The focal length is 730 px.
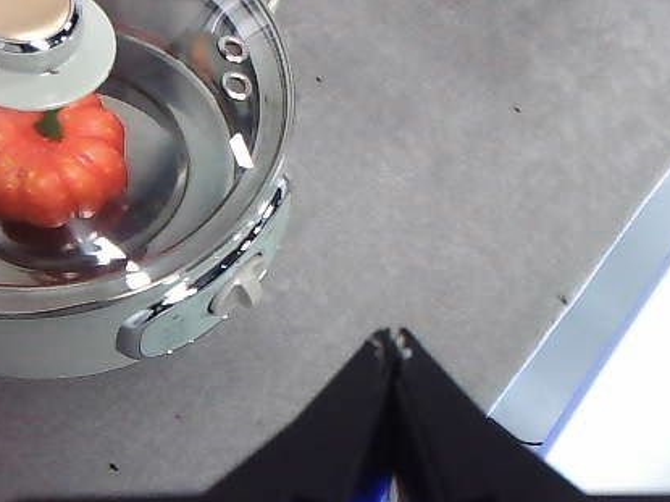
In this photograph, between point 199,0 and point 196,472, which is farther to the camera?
point 196,472

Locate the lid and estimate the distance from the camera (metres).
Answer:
[73,92], 0.338 metres

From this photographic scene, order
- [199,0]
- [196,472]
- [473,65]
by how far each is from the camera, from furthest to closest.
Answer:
1. [473,65]
2. [196,472]
3. [199,0]

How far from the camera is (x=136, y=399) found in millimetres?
457

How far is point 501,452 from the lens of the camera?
0.087m

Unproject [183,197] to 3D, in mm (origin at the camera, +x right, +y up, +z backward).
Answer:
(-92, 33, -453)

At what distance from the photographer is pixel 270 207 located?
0.386 m

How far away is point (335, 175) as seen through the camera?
1.746 ft

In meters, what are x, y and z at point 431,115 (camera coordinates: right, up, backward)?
(0.076, 0.107, -0.567)

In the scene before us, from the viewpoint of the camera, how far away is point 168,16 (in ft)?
1.412

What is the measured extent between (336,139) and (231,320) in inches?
6.17

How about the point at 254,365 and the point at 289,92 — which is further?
the point at 254,365

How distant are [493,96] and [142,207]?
11.60 inches

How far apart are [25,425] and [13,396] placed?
18mm

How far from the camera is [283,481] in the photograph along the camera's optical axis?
83 mm

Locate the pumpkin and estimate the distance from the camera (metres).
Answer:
[42,158], 0.384 metres

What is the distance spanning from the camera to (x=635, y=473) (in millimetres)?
495

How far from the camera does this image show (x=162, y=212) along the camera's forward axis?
0.454 metres

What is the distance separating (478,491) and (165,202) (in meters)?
0.400
